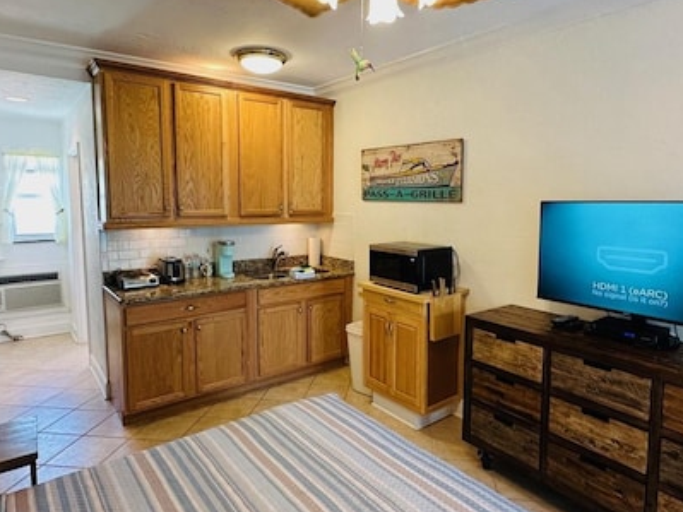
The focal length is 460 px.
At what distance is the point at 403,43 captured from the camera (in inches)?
116

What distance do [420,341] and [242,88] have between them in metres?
2.42

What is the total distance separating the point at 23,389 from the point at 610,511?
4241 millimetres

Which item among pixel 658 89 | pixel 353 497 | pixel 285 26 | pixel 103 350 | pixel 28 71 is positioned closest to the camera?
pixel 353 497

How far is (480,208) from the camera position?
9.74 feet

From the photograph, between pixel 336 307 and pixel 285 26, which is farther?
pixel 336 307

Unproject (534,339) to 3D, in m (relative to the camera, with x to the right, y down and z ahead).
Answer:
(0.96, 0.41, 2.23)

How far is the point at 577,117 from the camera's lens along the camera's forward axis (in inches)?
94.8

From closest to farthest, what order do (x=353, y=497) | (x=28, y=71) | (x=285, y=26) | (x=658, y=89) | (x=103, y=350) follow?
(x=353, y=497)
(x=658, y=89)
(x=285, y=26)
(x=28, y=71)
(x=103, y=350)

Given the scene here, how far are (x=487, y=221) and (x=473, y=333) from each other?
2.57 feet

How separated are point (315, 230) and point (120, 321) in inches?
76.6

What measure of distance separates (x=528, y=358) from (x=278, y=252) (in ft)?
8.66

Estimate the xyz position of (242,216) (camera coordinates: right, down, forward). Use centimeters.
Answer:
(-80, -33, 380)

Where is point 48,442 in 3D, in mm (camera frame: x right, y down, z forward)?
(-1872, 1195, 3102)

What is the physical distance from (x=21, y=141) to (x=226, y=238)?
3.13 meters

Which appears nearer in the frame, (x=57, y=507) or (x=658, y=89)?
(x=57, y=507)

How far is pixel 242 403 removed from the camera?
11.8 feet

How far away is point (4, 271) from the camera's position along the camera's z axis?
5.31 meters

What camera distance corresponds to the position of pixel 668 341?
77.4 inches

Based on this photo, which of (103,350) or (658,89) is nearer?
(658,89)

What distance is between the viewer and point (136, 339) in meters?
3.17

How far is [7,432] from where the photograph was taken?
217 centimetres

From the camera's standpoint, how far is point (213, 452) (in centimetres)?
171
